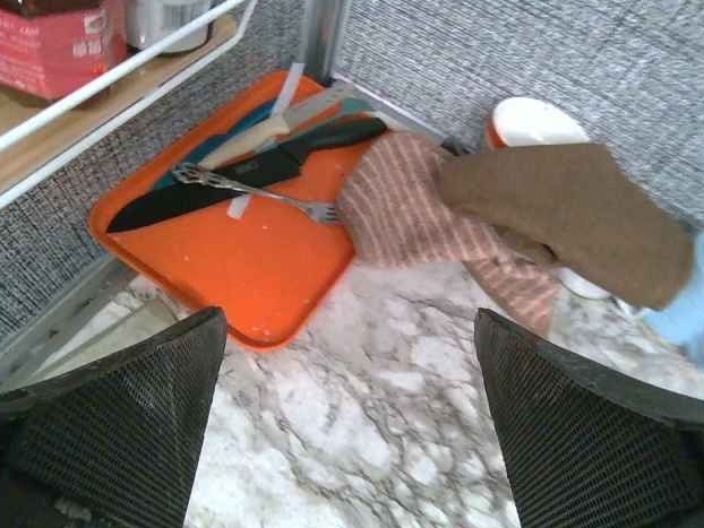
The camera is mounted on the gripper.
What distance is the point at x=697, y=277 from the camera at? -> About 40 cm.
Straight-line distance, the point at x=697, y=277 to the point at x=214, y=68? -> About 50 cm.
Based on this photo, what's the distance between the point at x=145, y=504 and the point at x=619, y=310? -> About 50 cm.
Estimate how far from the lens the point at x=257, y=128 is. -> About 47 cm.
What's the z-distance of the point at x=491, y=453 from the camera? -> About 37 cm.
